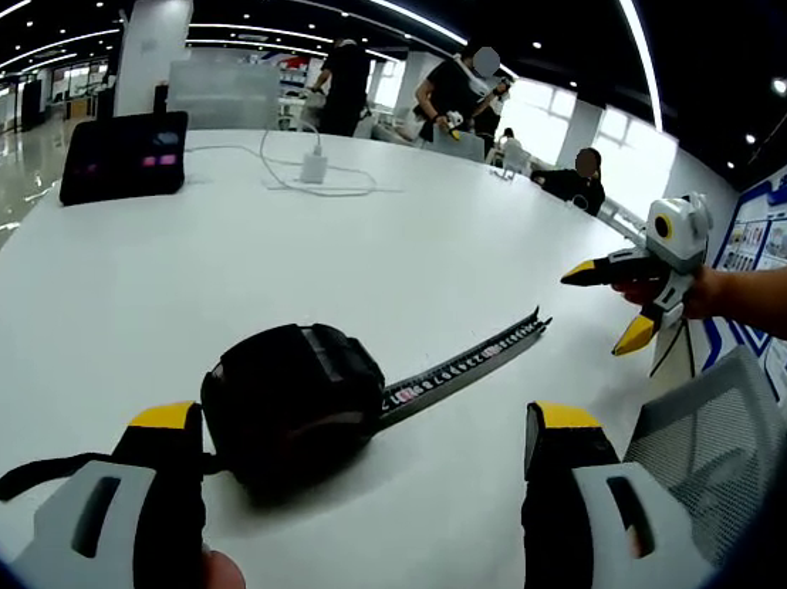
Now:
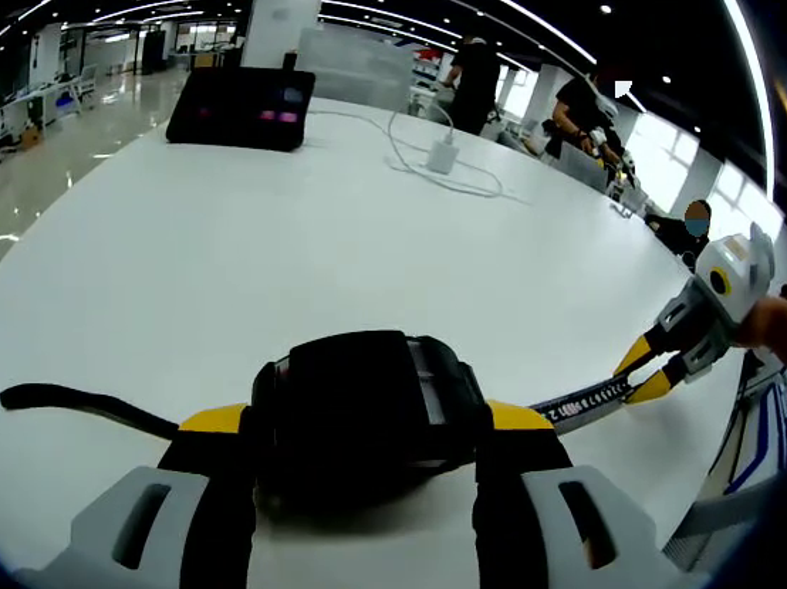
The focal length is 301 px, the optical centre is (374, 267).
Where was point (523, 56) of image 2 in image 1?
[391, 48]
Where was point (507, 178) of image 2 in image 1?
[380, 172]
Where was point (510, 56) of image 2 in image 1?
[378, 50]
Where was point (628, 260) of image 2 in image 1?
[517, 218]
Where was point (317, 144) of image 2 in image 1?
[198, 179]
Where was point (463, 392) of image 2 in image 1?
[352, 355]
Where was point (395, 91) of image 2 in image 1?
[264, 106]
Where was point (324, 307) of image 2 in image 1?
[235, 328]
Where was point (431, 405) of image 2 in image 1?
[328, 369]
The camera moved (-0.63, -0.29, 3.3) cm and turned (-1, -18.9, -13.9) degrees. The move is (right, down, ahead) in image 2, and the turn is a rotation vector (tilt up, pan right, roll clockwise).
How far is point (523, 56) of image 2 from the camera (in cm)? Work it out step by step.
In image 1: (391, 48)
Lens distortion: too large to triangulate
Depth ≈ 463.7 cm
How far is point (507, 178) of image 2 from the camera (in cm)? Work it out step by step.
In image 1: (380, 172)
Lens distortion: too large to triangulate
Depth ≈ 66.6 cm
